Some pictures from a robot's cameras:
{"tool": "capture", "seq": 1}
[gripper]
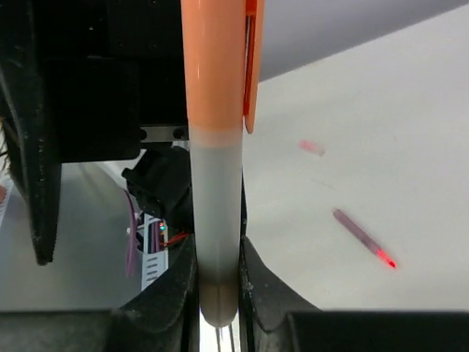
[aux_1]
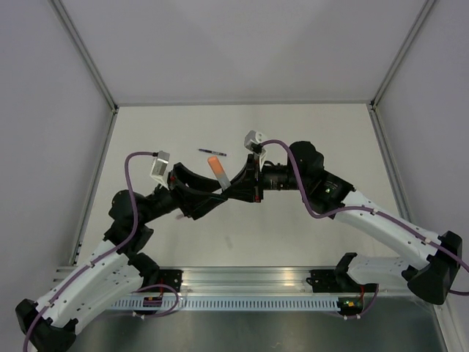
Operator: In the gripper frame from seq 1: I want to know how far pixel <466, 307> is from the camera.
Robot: 37.8cm.
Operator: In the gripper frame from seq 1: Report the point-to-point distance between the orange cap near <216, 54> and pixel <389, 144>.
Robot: 50.1cm.
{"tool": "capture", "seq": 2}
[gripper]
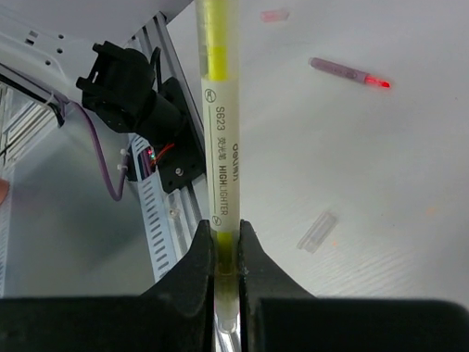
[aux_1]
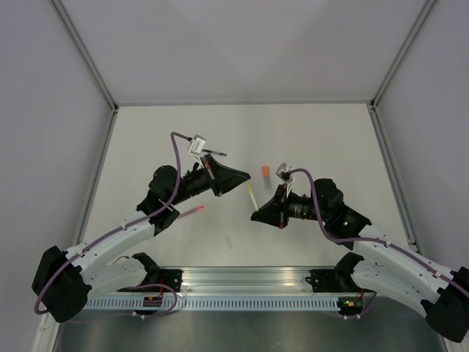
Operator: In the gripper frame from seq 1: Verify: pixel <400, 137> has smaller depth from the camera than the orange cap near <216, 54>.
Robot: Nope.
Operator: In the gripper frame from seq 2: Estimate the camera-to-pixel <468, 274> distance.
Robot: 26.8cm.
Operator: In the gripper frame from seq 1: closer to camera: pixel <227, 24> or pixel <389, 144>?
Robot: Pixel <227, 24>.
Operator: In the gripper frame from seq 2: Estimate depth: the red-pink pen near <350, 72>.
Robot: 39.2cm.
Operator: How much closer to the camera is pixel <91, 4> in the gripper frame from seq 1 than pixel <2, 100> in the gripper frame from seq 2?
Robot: 89.5cm.
